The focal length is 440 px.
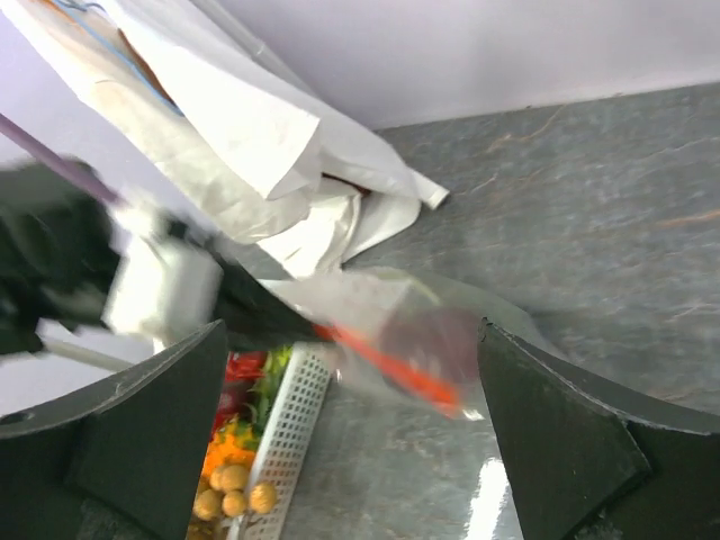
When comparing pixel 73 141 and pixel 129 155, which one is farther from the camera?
pixel 129 155

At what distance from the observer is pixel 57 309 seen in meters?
0.290

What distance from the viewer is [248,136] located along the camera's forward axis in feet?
1.152

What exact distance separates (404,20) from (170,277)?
0.485 meters

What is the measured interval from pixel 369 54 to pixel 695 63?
0.386 m

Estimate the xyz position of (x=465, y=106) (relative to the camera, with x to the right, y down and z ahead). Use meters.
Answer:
(0.157, -0.241, 0.641)

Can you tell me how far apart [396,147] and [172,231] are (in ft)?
1.774

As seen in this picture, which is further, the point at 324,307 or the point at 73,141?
the point at 73,141

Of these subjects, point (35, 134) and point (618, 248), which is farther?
point (35, 134)

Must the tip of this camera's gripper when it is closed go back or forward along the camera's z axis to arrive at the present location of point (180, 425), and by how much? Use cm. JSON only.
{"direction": "back", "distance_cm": 4.2}

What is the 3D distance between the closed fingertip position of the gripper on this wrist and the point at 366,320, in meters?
0.196

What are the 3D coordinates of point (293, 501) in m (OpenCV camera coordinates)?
(-0.079, 0.281, 0.533)

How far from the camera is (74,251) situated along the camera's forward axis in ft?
0.848

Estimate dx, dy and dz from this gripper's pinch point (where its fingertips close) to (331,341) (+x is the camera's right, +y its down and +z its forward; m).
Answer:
(-0.019, 0.035, 0.200)

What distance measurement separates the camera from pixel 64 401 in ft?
0.276

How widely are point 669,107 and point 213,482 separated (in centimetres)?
61.9

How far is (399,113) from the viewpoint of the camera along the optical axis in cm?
70.7

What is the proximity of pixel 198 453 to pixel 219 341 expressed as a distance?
0.034 metres

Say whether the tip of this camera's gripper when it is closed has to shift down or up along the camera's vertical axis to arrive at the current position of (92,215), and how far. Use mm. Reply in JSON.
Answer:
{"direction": "up", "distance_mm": 53}

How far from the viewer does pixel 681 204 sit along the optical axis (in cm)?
41.1

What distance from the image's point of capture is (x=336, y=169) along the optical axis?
0.515 m

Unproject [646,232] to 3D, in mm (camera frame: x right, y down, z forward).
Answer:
(277, -37, 419)

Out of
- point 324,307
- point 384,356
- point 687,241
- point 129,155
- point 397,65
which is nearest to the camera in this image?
point 384,356

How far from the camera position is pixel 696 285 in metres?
0.375

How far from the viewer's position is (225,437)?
504 mm

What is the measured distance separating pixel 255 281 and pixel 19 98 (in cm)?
74.8

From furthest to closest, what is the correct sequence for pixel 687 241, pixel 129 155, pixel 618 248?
1. pixel 129 155
2. pixel 618 248
3. pixel 687 241
